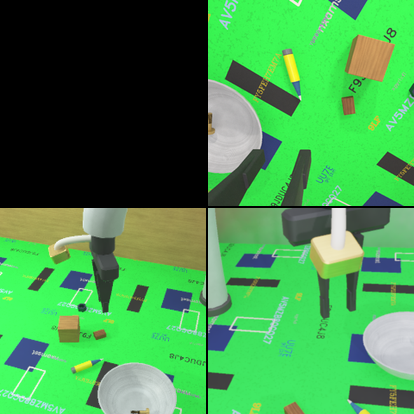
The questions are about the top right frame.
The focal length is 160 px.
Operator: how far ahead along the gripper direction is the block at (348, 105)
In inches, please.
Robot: 6.6 inches
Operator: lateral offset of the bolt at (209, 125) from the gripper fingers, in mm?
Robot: 189 millimeters to the left
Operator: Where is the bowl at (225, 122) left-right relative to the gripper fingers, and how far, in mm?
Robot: 167 millimeters to the left
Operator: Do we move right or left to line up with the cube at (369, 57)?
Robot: Right
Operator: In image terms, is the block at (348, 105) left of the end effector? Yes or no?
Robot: No
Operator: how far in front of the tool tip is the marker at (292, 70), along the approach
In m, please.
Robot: 0.167 meters
